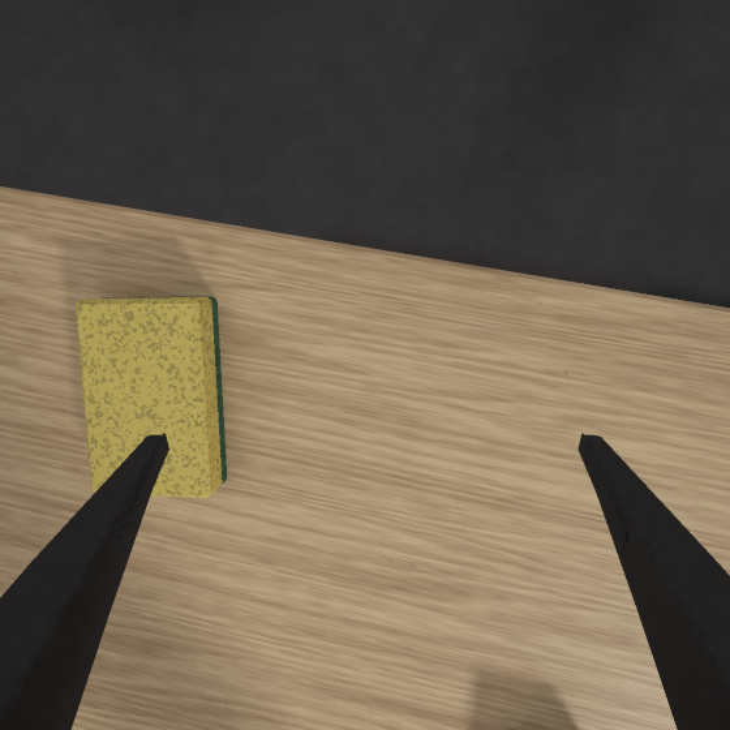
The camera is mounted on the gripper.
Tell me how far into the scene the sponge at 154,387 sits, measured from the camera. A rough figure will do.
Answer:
It's about 29 cm away.
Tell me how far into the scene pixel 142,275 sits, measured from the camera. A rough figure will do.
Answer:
It's about 31 cm away.
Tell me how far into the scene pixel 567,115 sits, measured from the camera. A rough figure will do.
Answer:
It's about 114 cm away.
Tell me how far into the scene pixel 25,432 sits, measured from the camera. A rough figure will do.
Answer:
It's about 34 cm away.
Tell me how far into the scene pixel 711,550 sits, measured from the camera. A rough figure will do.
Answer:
It's about 29 cm away.
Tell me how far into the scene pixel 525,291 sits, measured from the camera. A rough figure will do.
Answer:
It's about 28 cm away.
